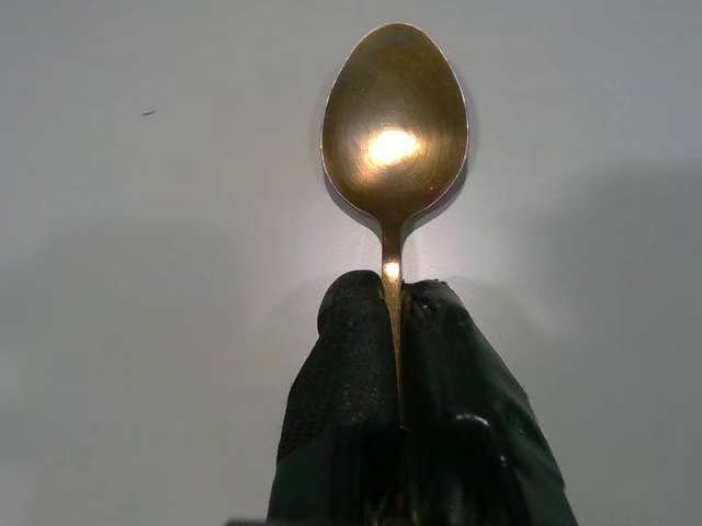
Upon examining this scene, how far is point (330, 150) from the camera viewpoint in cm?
11.0

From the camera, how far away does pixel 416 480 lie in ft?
0.221

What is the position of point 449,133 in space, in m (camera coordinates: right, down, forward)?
(0.023, -0.032, 0.108)

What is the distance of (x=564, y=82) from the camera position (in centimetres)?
11.7

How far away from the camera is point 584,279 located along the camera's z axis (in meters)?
0.109

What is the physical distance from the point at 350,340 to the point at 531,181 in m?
0.070

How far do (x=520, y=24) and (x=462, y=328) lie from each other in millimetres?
94

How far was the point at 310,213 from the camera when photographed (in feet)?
0.396

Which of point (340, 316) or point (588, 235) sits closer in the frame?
point (340, 316)

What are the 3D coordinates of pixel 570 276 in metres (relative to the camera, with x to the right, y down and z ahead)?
(0.053, 0.003, 0.109)

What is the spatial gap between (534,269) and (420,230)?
30mm

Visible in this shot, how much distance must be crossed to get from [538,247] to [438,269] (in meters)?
0.025

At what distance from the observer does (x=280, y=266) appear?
0.119 metres

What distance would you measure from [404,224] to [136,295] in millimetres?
76

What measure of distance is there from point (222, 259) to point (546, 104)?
95 millimetres

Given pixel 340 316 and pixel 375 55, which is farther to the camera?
pixel 375 55

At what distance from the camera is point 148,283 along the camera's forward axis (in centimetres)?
12.3

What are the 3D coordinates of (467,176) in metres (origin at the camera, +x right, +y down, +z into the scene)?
(0.029, -0.023, 0.115)

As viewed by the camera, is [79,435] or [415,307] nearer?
[415,307]

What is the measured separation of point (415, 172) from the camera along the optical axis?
0.110 meters

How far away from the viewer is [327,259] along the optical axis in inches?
4.65
